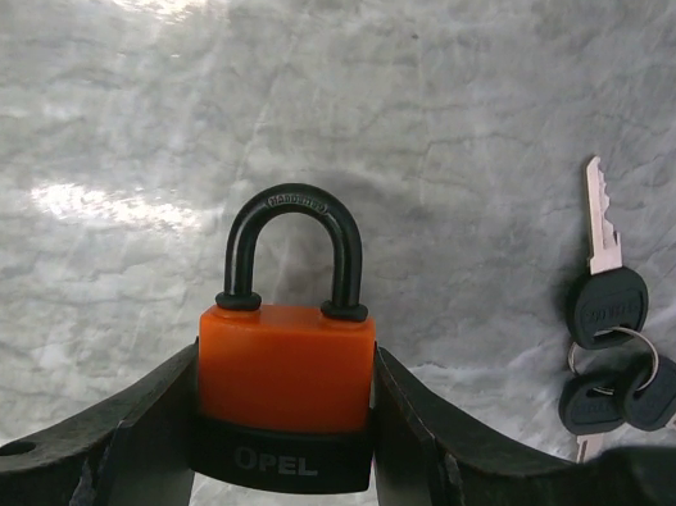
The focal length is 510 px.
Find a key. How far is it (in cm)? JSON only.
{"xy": [589, 414], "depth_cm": 15.7}
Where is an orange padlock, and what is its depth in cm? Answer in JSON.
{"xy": [281, 424], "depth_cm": 12.4}
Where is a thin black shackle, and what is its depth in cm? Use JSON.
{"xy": [277, 200], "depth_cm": 11.9}
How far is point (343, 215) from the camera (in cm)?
12.0
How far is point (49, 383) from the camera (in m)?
0.180
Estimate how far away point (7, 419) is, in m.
0.190
